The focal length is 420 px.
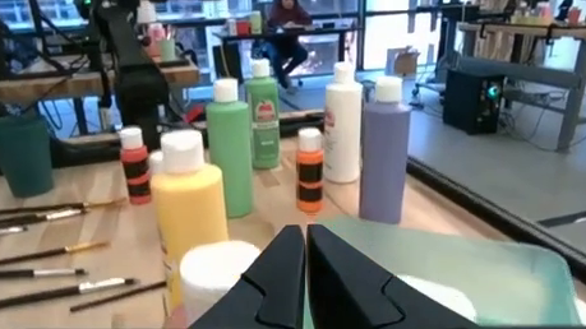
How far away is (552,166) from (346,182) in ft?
9.44

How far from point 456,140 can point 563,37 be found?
100.9 cm

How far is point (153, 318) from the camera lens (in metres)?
0.34

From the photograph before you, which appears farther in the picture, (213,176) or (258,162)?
(258,162)

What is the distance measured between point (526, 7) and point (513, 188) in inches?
74.28

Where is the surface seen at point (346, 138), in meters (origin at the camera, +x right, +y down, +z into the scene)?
(0.072, -0.035, 0.572)

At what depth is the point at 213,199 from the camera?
27.8cm

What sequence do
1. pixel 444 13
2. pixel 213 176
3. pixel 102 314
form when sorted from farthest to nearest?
pixel 444 13, pixel 102 314, pixel 213 176

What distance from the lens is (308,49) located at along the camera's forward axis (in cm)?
435.1

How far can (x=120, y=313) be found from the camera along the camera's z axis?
13.79 inches

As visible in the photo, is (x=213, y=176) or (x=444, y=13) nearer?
(x=213, y=176)

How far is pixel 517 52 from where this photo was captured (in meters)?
3.58

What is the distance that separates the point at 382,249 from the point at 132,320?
219 mm

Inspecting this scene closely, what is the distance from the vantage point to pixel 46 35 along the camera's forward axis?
90.04 inches

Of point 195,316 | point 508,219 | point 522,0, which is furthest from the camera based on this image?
point 522,0

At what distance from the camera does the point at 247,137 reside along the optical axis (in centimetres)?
48.4

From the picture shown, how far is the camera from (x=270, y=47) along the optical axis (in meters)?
4.22

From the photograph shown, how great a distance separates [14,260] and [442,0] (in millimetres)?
4522

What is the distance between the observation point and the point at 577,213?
90.06 inches

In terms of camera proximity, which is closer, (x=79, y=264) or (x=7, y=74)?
(x=79, y=264)

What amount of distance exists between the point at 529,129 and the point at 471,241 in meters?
3.75

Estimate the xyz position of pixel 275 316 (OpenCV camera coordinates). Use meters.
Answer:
(-0.003, 0.023, 0.061)

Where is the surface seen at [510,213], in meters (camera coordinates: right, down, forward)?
(0.242, 0.055, 0.473)
